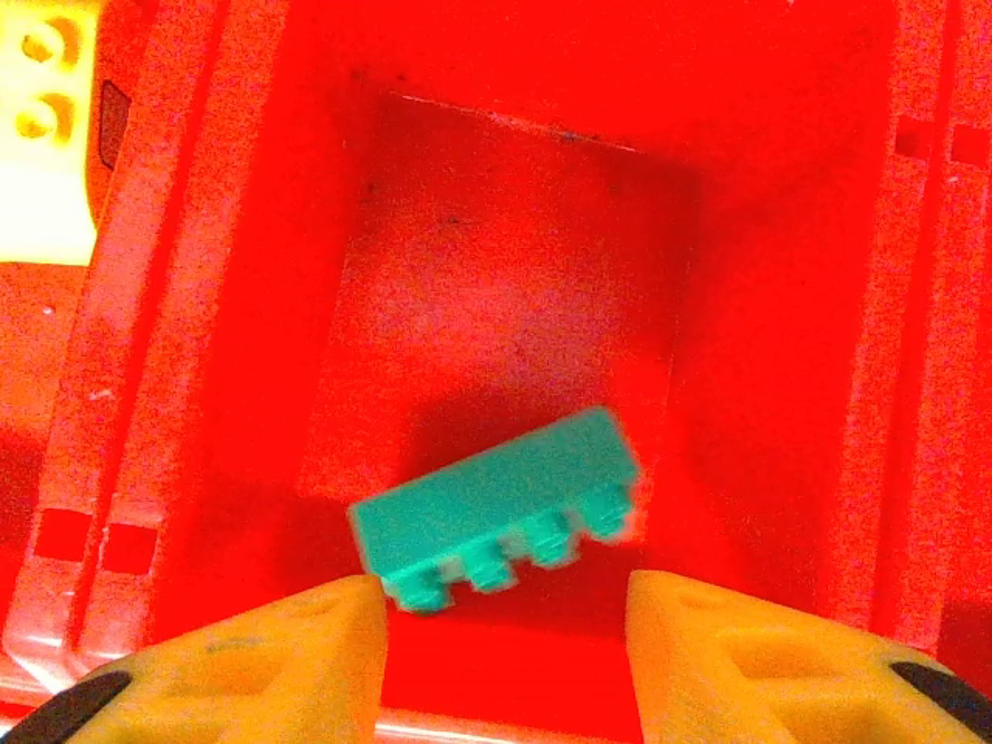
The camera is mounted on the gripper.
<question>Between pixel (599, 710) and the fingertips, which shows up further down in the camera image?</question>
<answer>pixel (599, 710)</answer>
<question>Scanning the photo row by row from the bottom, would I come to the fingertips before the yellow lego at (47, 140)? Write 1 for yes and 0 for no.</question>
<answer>1</answer>
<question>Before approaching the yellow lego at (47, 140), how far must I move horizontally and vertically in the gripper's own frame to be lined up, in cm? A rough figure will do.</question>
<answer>10 cm to the left and 6 cm up</answer>
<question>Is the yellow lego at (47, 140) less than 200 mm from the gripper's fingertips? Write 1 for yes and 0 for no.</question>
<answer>1</answer>
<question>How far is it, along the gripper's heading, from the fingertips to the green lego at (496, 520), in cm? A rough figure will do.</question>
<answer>4 cm</answer>
